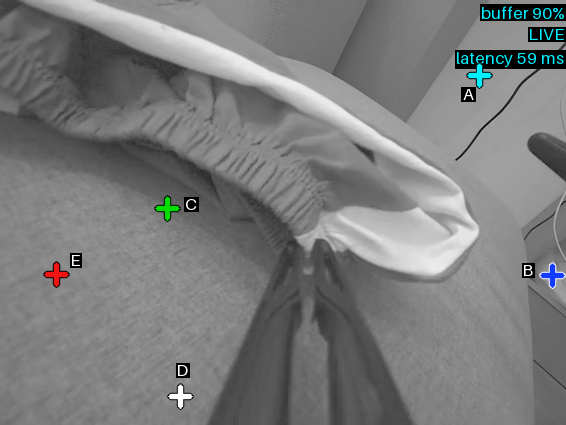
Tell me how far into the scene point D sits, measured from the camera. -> around 8.2 cm
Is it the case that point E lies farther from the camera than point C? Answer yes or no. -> no
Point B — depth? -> around 76.9 cm
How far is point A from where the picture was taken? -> around 80.1 cm
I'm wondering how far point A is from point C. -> around 100.2 cm
